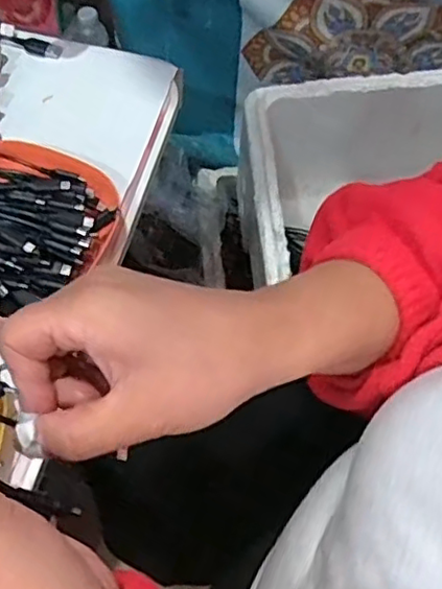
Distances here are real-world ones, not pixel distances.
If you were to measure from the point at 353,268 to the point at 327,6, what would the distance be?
0.55m

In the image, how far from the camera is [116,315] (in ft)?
0.86

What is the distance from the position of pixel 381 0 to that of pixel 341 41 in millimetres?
72

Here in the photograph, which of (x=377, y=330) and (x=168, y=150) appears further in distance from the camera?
(x=168, y=150)

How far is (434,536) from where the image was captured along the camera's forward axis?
25.2 centimetres

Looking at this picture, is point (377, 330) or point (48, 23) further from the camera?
point (48, 23)

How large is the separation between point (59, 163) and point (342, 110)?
1.336ft

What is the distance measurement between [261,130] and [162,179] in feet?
0.65

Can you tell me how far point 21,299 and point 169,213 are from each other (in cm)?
45.2

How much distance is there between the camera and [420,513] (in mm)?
262

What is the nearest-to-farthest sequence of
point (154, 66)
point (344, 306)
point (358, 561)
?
point (358, 561) → point (344, 306) → point (154, 66)

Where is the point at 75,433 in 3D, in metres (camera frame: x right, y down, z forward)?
(-0.058, 0.055, 0.265)

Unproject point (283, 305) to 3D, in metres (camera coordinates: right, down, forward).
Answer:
(0.028, 0.004, 0.304)

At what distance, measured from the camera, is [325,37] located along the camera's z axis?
81.4 centimetres

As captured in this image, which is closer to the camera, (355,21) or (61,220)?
(61,220)

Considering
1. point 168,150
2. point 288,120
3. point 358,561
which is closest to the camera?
point 358,561

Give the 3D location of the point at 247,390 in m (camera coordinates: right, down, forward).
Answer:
(0.010, 0.039, 0.283)

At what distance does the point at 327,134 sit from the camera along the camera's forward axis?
81.2 centimetres

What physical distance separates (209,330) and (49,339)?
0.07m

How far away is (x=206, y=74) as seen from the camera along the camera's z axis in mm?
905

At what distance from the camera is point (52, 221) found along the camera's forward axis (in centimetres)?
43.3

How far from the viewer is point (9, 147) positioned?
48.2 centimetres

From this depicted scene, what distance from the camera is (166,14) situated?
80.2 cm
